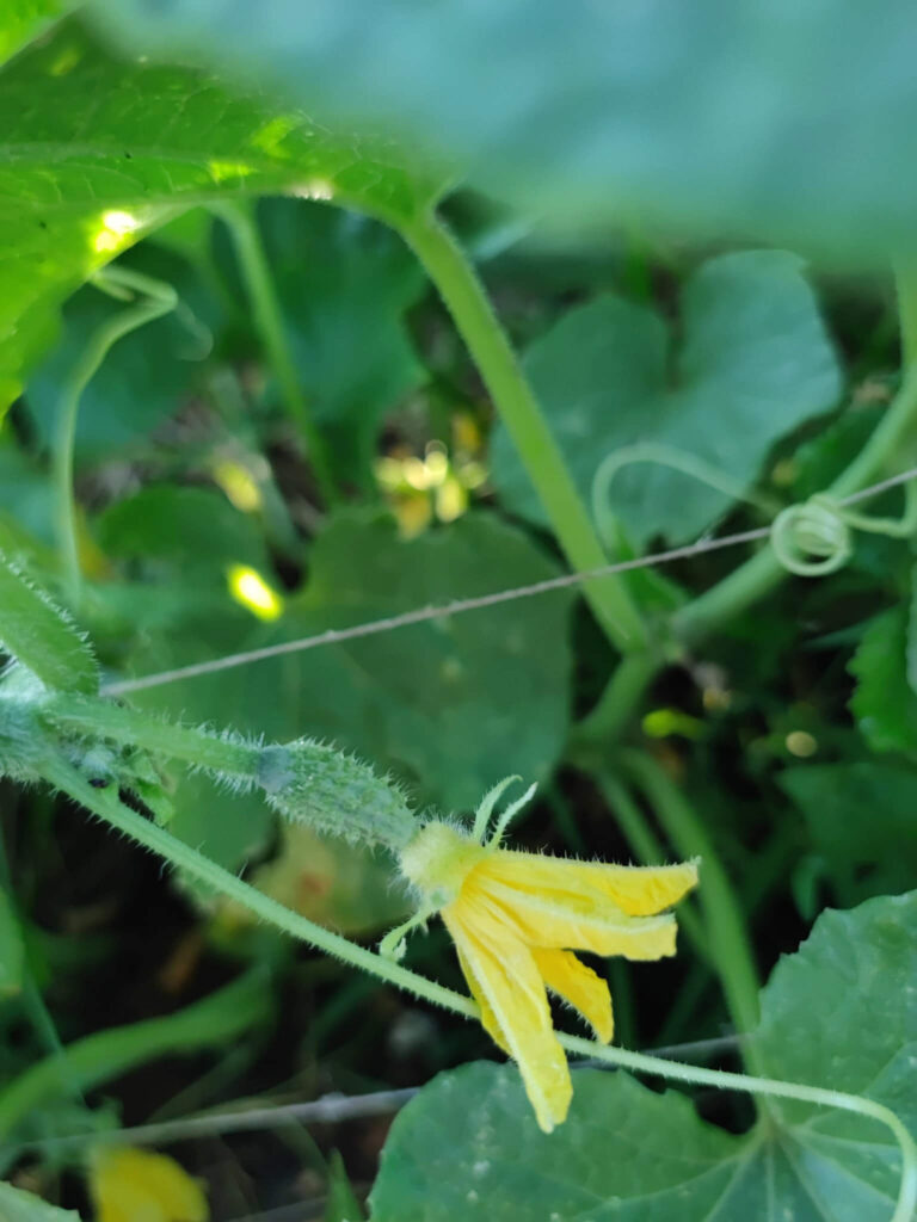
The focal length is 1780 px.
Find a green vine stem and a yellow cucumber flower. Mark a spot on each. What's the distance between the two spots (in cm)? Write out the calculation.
Green vine stem: at (525, 424), depth ≈ 31.3 cm
Yellow cucumber flower: at (536, 933), depth ≈ 26.1 cm
Difference across the image ≈ 8.0 cm
Depth difference = 31.3 - 26.1 = 5.2 cm
Total distance = sqrt(difference across the image^2 + depth difference^2) = sqrt(8.0^2 + 5.2^2) = 9.5 cm
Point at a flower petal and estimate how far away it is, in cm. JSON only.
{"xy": [595, 878], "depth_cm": 26.4}
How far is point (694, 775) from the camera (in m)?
0.396
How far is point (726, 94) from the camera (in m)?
0.160
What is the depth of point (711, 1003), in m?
0.367
